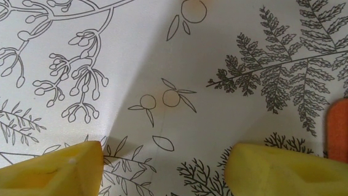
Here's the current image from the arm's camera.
The small orange folding card holder at column 345, row 124 — depth, in centimeters? Use a full sentence. -> Relative to the camera, the small orange folding card holder at column 345, row 124 sits at a depth of 8 centimeters.
camera image wise should i go up or down to be aiming at the small orange folding card holder at column 345, row 124
Use a full sentence. -> In this camera frame, the fingers aim at the small orange folding card holder at column 345, row 124 once they move up.
How far sideways must you move the gripper to be aligned with the small orange folding card holder at column 345, row 124, in centimeters? Use a full sentence. -> The side-to-side move that centers the gripper on the small orange folding card holder at column 345, row 124 is 6 centimeters to the right.
